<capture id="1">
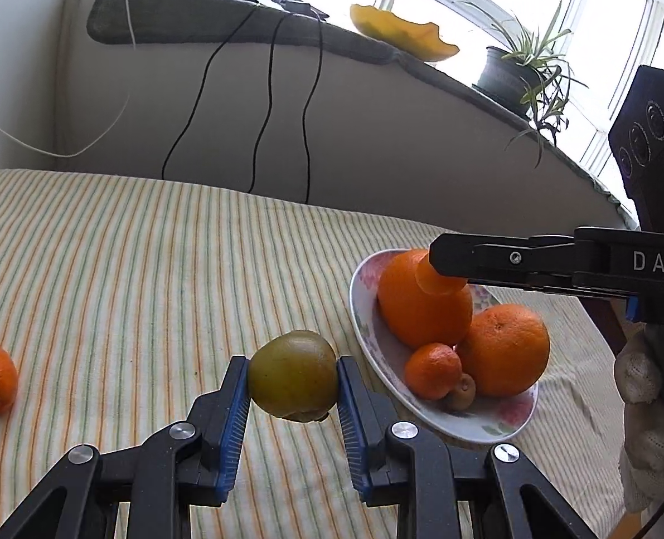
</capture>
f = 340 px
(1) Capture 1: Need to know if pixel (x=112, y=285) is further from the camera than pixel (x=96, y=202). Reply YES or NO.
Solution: NO
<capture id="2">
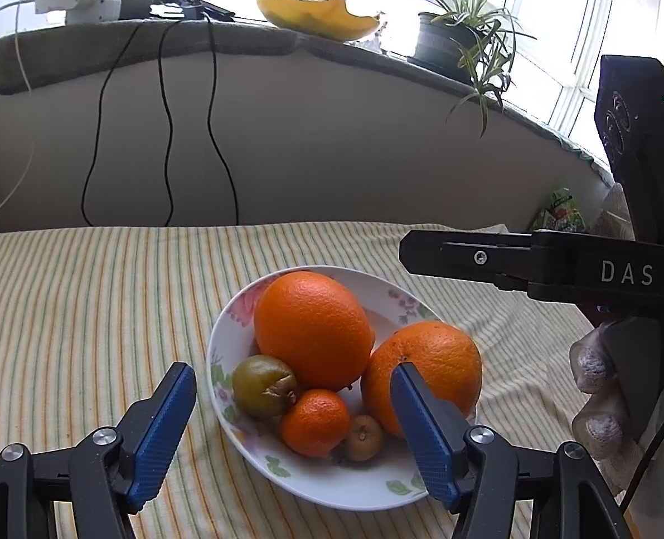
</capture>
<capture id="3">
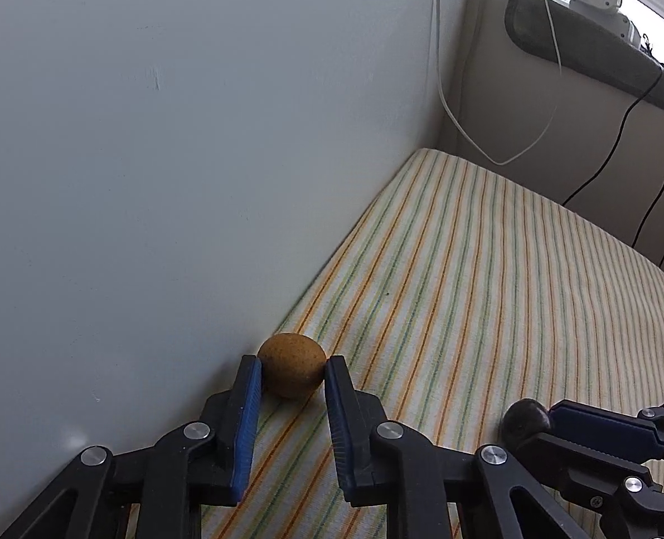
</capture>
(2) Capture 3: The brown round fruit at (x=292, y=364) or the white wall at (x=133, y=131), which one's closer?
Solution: the white wall
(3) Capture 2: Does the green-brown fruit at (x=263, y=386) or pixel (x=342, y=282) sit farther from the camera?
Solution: pixel (x=342, y=282)
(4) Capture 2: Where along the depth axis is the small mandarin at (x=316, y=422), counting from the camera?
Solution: 0.155 m
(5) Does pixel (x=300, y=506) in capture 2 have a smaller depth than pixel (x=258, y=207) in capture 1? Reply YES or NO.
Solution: YES
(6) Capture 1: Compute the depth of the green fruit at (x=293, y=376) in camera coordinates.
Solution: 0.104 m
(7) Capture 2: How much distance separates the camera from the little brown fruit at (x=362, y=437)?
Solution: 0.172 m
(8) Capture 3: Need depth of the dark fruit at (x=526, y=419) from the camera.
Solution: 0.109 m
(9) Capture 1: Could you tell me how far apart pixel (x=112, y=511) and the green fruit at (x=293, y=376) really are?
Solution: 0.068 m
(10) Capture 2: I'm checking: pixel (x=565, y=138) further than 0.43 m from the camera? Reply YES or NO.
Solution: YES
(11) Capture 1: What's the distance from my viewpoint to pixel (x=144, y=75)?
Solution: 0.343 m
